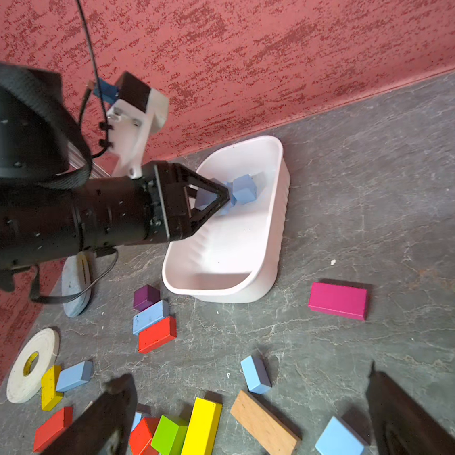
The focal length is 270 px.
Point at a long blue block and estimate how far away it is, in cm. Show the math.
Position in the image: (74, 375)
Edges: (57, 383), (92, 369)
Apparent span = √((92 - 57)² + (383 - 369)²) = 38 px
True span ≈ 6.5 cm
Depth = focal length × true span / apparent span = 270 × 6.5 / 38 = 46.2 cm
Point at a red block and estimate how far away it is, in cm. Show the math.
Position in the image: (160, 333)
Edges: (138, 345), (175, 325)
Apparent span = √((175 - 138)² + (345 - 325)²) = 42 px
True span ≈ 6.5 cm
Depth = focal length × true span / apparent span = 270 × 6.5 / 42 = 41.8 cm
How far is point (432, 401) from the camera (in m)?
0.233
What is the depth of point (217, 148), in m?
0.599
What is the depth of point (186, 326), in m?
0.400
